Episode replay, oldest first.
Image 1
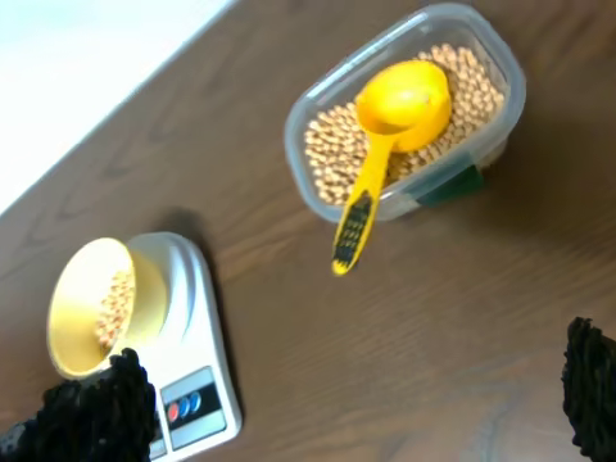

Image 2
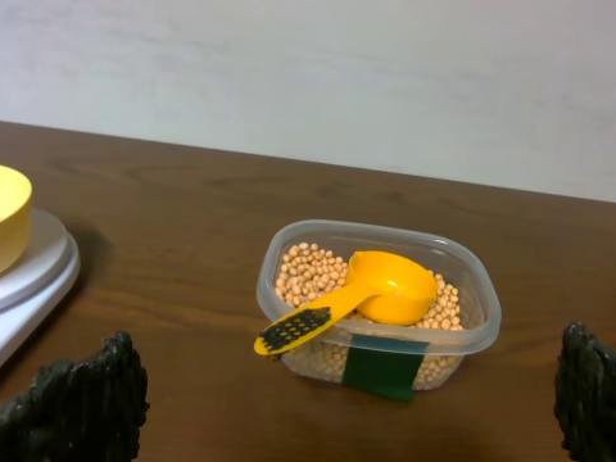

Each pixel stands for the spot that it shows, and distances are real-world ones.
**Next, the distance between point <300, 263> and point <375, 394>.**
roughly 10 cm

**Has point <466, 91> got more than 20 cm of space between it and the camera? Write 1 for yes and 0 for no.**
1

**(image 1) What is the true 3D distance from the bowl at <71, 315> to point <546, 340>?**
It comes to 41 cm.

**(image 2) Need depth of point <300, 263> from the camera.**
The camera is 30 cm from point <300, 263>.

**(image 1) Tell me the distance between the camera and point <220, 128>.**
Estimated at 48 cm.

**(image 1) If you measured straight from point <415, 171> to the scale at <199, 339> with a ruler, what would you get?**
About 24 cm, straight-line.

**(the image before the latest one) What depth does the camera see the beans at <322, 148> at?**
Somewhere near 31 cm.

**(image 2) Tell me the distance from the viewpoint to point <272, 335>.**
21 cm or so.

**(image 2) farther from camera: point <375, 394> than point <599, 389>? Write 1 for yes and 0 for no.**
1

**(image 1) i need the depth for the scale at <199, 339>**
Its depth is about 38 cm.

